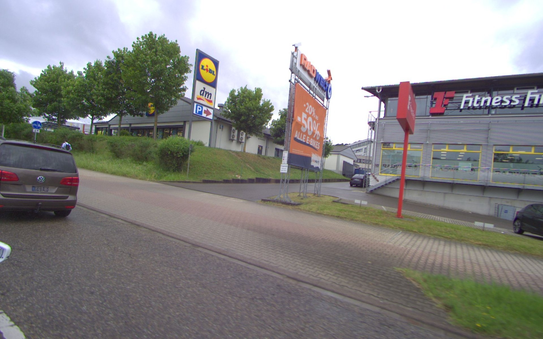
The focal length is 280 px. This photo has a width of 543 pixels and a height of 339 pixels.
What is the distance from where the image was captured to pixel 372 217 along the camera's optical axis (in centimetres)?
1103

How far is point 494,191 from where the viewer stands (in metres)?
21.5

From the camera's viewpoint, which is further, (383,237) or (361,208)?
(361,208)

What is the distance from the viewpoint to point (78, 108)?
1423 inches

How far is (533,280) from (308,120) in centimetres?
1134

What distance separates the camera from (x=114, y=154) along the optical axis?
25087 millimetres

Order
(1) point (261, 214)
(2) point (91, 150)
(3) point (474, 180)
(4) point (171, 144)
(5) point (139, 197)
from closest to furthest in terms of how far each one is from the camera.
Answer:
(1) point (261, 214) → (5) point (139, 197) → (4) point (171, 144) → (3) point (474, 180) → (2) point (91, 150)

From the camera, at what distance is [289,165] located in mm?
14148

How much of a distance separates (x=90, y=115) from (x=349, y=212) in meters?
36.9

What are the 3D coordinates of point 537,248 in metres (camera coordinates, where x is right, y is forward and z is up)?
(8.06, 8.51, -2.10)

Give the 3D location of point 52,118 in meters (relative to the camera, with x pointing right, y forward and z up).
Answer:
(-33.22, 42.11, 8.53)

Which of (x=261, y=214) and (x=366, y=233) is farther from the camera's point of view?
(x=261, y=214)

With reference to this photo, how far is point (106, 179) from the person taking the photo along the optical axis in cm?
1591

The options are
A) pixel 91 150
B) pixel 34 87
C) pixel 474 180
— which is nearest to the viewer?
pixel 474 180

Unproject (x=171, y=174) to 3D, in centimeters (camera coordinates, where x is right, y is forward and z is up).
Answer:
(-718, 1975, 19)

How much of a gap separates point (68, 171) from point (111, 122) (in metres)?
45.8

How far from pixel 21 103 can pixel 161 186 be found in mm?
9930

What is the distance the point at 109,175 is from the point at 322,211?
15.4 meters

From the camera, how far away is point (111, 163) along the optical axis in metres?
24.1

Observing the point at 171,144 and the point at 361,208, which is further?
the point at 171,144

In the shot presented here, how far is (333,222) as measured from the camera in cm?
989

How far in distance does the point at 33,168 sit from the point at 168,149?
14.3m

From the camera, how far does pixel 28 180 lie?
16.7 ft
